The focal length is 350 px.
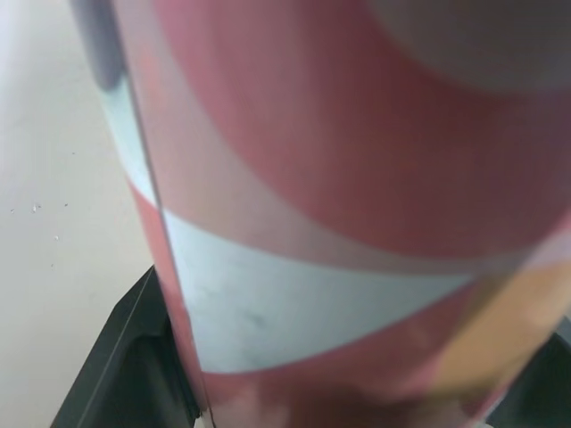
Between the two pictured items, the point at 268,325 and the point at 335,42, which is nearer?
the point at 335,42

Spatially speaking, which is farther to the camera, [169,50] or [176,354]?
[176,354]

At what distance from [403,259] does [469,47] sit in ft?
0.091

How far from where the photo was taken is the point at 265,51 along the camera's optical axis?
0.039 meters

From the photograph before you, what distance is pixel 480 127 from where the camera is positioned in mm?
42

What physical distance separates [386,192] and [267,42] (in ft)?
0.075

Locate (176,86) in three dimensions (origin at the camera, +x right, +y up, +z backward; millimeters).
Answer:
(-14, 16, -44)

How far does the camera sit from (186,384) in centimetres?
6.8

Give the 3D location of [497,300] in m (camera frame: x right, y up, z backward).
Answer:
(0.033, -0.014, -0.055)

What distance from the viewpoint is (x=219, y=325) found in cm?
6.1

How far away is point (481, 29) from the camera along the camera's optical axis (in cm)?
3.7

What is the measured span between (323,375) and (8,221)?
0.131 metres

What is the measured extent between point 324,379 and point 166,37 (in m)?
0.059

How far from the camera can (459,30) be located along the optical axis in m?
0.037

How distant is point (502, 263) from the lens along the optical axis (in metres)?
0.052

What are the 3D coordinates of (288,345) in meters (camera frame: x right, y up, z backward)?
(0.000, -0.023, -0.060)

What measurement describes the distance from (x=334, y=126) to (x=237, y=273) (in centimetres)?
2.7

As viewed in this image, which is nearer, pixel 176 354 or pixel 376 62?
pixel 376 62

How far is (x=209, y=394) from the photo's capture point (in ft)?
0.219

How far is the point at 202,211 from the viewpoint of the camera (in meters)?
0.051
